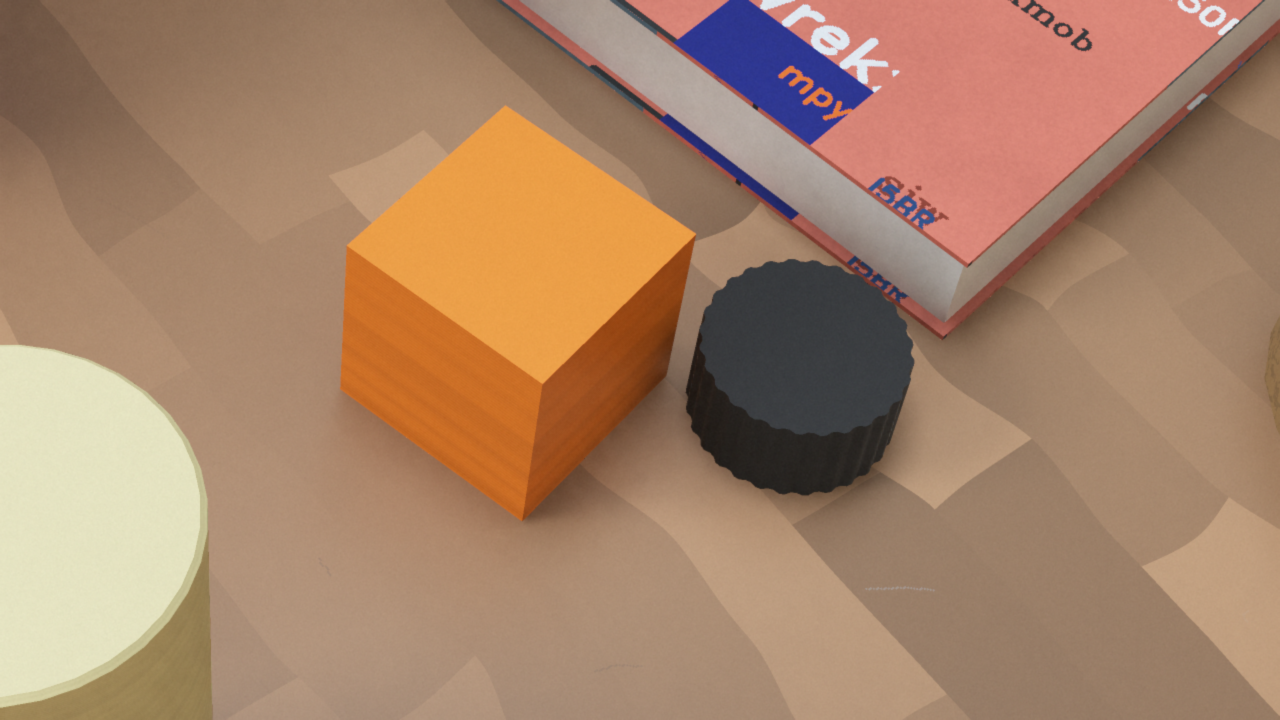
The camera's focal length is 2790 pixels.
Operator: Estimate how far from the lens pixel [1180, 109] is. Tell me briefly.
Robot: Depth: 44.9 cm.
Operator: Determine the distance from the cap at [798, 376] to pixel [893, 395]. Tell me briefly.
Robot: About 1.4 cm apart.
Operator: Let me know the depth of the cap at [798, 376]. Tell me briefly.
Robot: 39.2 cm from the camera.
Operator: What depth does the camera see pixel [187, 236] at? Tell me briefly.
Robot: The depth is 41.3 cm.
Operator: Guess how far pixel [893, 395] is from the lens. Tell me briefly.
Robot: 39.2 cm.
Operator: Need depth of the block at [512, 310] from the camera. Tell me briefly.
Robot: About 37.0 cm.
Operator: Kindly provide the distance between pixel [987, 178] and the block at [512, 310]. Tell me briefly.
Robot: ~8.3 cm
